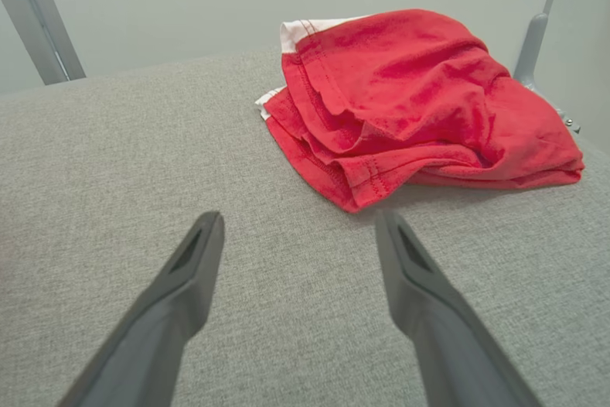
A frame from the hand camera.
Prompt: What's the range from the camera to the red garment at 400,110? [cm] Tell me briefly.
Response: Estimated at 21.3 centimetres.

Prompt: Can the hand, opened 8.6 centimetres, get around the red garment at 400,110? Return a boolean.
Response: False

